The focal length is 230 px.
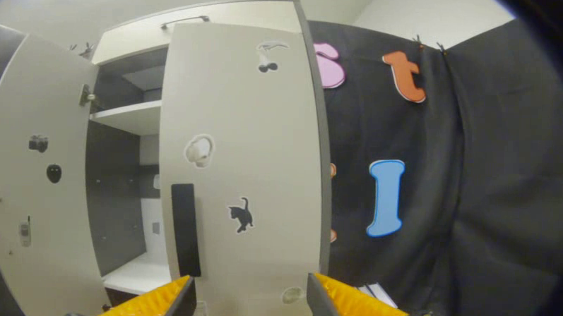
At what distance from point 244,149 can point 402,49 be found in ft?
3.001

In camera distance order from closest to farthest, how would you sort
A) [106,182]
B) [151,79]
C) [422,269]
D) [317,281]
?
1. [317,281]
2. [106,182]
3. [151,79]
4. [422,269]

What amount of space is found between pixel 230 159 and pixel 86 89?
1.378ft

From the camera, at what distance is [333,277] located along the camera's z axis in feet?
2.357

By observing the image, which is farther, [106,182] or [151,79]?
[151,79]

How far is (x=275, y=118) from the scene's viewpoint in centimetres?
36.6

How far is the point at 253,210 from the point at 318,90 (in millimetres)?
270

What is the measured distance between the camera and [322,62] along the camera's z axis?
2.463 ft

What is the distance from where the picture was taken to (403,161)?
0.737 m

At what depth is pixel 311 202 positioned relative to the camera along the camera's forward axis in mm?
364

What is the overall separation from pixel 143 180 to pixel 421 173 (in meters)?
0.978

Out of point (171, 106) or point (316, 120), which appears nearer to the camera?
point (171, 106)

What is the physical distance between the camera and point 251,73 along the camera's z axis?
364 mm

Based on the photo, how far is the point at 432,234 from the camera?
714 millimetres

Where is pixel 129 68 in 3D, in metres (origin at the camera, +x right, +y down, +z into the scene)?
(-0.380, -0.288, 0.445)

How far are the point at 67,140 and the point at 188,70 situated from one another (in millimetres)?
313

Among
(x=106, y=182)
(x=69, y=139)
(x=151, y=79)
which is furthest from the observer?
(x=151, y=79)

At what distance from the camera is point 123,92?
52.4cm

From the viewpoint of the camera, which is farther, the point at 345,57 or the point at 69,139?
the point at 345,57

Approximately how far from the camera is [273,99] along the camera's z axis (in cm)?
37.0

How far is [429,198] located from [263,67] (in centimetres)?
78.1

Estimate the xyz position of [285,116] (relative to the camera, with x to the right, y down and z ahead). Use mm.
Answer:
(8, -81, 372)

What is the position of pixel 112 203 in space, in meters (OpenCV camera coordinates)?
(-0.463, 0.131, 0.475)
